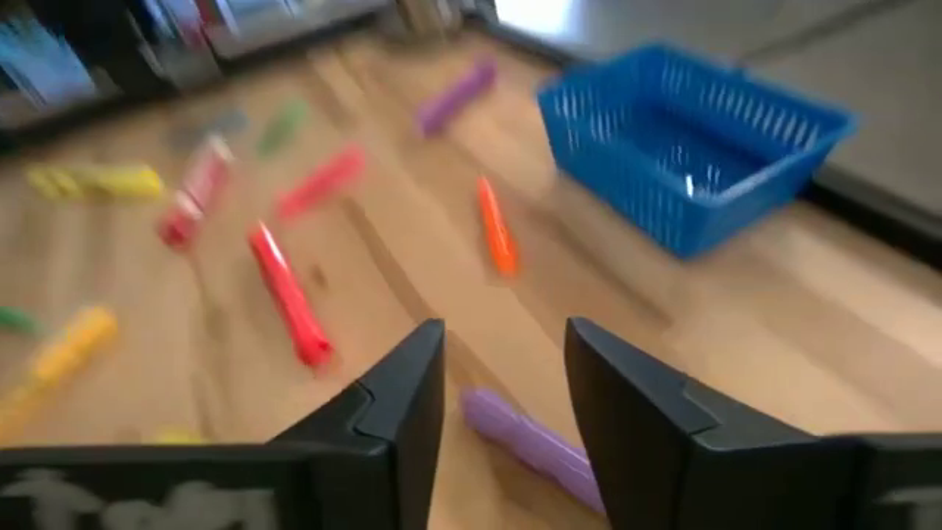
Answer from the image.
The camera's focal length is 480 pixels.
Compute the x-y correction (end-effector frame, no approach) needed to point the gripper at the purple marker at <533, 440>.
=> 0.7 in right and 3.6 in down should do it.
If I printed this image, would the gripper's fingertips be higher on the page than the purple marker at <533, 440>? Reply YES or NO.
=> YES.
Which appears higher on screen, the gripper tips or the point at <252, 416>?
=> In the photo, the gripper tips appear higher than the point at <252, 416>.
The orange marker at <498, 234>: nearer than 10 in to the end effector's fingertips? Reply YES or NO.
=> YES
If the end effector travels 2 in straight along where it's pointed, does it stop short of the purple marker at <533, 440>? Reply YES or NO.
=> YES
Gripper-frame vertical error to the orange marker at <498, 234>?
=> The gripper's vertical error to the orange marker at <498, 234>, expressed in its own frame, is 1.4 in down.
